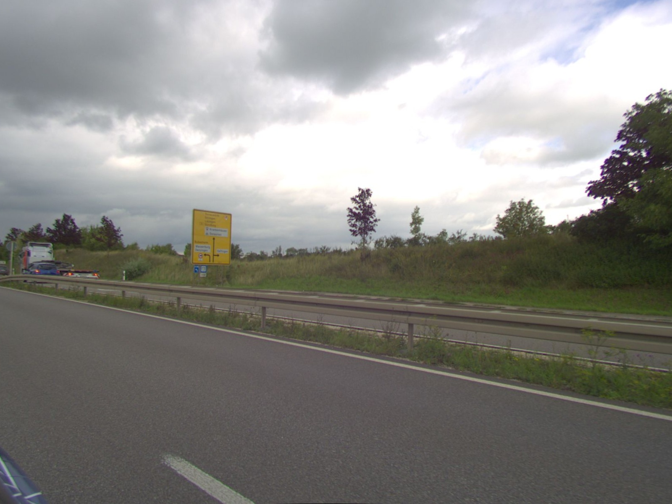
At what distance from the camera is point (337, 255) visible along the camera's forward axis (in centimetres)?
3820

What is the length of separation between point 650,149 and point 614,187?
244 cm

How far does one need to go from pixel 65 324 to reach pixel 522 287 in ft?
69.8

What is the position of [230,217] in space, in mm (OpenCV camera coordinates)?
(-9564, -3065, 37836)

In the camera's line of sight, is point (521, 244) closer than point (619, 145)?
No

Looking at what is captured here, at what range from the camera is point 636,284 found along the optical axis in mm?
19932

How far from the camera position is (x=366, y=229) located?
31.6 meters

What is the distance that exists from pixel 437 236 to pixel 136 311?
26976 mm

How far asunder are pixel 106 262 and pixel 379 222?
40383 mm

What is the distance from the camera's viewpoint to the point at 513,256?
2541cm

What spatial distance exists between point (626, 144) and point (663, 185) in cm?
467

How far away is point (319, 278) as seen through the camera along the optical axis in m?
32.2

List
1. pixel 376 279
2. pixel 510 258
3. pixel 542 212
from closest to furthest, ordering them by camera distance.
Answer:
pixel 510 258
pixel 376 279
pixel 542 212

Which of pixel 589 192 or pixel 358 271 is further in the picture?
pixel 358 271

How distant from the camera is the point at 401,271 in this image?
2848cm

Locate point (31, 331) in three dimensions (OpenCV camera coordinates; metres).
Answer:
(-6.43, 1.63, 8.77)

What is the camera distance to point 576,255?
23.0 m

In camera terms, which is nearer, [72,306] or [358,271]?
[72,306]

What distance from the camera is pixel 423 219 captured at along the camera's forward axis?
117 feet

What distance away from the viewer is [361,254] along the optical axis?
3227cm

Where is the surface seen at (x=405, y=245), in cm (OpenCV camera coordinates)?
(584, -51, 3544)

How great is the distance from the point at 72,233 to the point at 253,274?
5067 cm

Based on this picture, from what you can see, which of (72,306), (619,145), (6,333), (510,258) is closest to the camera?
(6,333)
